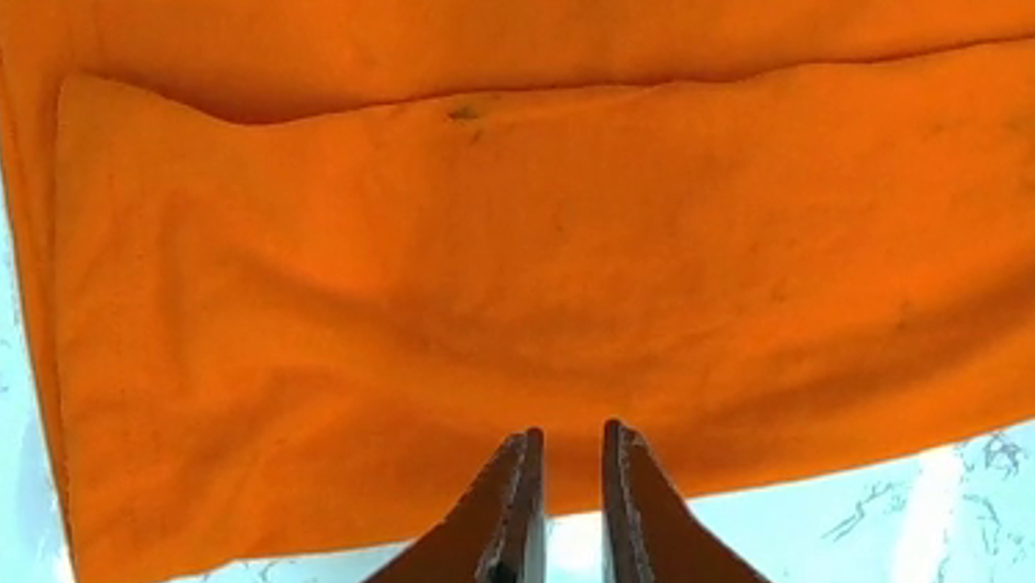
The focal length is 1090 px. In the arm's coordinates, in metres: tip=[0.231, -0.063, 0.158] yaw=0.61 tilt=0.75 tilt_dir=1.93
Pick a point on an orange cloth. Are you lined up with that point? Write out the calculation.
Orange cloth: at (821, 59)
Spot straight below the gripper: (449, 307)
Error right in the picture ~ 0.104 m
Error up in the picture ~ 0.065 m
Picture right, in the arm's axes = (cos(yaw), sin(yaw)) = (cos(0.61), sin(0.61)) = (0.820, 0.573)
Picture up, in the arm's axes = (-sin(yaw), cos(yaw)) = (-0.573, 0.820)
Move = error right * picture right + error up * picture up = 0.104 * (0.820, 0.573) + 0.065 * (-0.573, 0.820) = (0.048, 0.113) m
Target = tip + move = (0.231, -0.063) + (0.048, 0.113) = (0.279, 0.050) m
Distance to move = sqrt(0.048**2 + 0.113**2) = 0.123 m
Lined up (within 0.02 m)? 0.123 >= 0.02, so no
